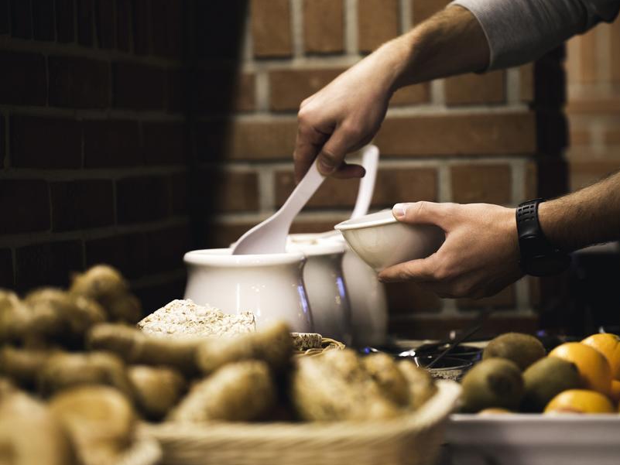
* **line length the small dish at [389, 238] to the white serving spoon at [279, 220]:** 0.20 m
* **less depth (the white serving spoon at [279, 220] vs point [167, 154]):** the white serving spoon at [279, 220]
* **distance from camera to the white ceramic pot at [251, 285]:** 1.50 m
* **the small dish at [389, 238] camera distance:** 1.49 m
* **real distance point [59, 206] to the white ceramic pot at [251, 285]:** 0.30 m
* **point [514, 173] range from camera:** 2.00 m
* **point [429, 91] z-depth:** 2.01 m
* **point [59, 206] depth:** 1.63 m
